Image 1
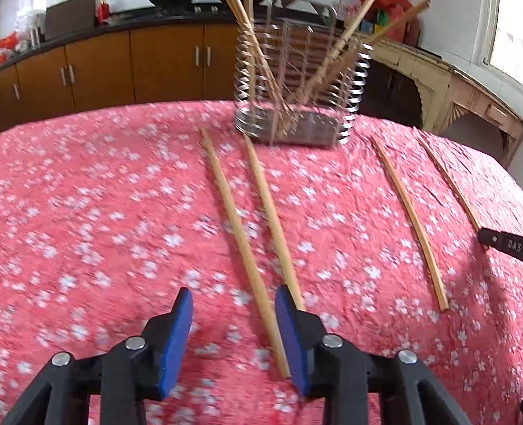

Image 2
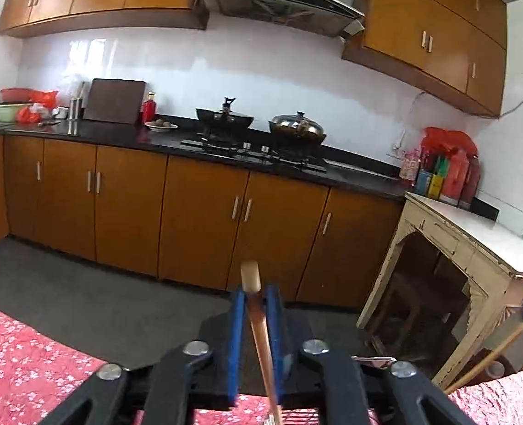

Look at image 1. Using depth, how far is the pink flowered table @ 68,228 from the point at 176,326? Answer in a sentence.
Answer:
The straight-line distance between the pink flowered table @ 68,228 and the point at 176,326 is 14.2cm.
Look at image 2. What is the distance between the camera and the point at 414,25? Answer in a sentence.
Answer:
The point at 414,25 is at a depth of 116.3cm.
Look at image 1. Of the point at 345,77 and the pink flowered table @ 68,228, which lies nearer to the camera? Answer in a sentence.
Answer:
Of the point at 345,77 and the pink flowered table @ 68,228, the lower depth value goes to the pink flowered table @ 68,228.
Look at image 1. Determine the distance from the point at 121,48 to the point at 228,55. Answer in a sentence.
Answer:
Measured in 3D, the distance from the point at 121,48 to the point at 228,55 is 55.4cm.
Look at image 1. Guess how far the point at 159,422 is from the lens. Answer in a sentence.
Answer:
The estimated depth of the point at 159,422 from the camera is 8.3cm.
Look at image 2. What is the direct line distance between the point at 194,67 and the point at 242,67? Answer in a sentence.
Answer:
distance from the point at 194,67 to the point at 242,67 is roughly 30.1cm
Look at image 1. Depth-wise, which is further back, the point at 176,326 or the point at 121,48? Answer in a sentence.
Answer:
Of the point at 176,326 and the point at 121,48, the one sitting further away is the point at 121,48.
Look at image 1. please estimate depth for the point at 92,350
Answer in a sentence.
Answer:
The point at 92,350 appears at a camera distance of 10.1cm.
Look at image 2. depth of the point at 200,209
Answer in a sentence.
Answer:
The scene depth at the point at 200,209 is 129.8cm.
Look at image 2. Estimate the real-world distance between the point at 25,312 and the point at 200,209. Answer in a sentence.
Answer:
Between the point at 25,312 and the point at 200,209, the distance is 100.9cm.
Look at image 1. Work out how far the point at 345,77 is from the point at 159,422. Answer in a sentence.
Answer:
The straight-line distance between the point at 345,77 and the point at 159,422 is 32.9cm.
